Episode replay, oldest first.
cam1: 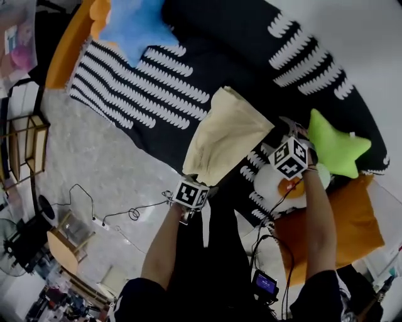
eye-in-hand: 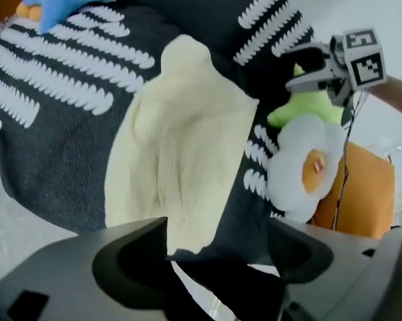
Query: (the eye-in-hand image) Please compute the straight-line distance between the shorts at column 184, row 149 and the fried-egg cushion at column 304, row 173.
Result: ~29.9 cm
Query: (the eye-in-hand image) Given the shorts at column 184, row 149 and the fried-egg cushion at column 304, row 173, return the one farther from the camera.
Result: The fried-egg cushion
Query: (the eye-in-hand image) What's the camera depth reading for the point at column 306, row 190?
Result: ~24.8 cm
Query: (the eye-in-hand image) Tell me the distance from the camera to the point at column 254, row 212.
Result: ~23.2 cm
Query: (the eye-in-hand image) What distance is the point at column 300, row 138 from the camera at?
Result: ~25.4 cm
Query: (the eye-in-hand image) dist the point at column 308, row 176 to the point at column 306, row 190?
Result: ~3.8 cm
